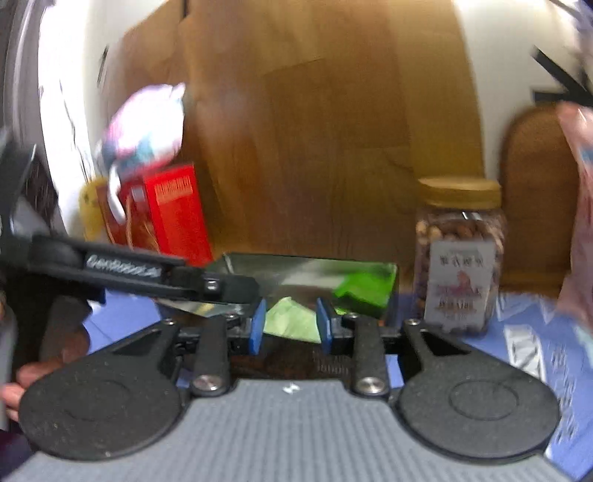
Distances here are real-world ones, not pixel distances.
Straight-line distance, point (366, 336) to point (361, 213): 0.29m.
Along the camera's viewing axis, point (502, 198) is 0.25m out.
The distance from the camera to point (355, 167) is 0.33m.
The estimated distance from point (161, 81) to point (502, 198) is 0.58m.
The distance from the camera to point (161, 81) is 0.42m.
In terms of distance to the camera, between point (361, 213) and point (170, 345) the larger belongs to point (361, 213).
In camera coordinates, point (306, 141) has a depth of 0.35m.
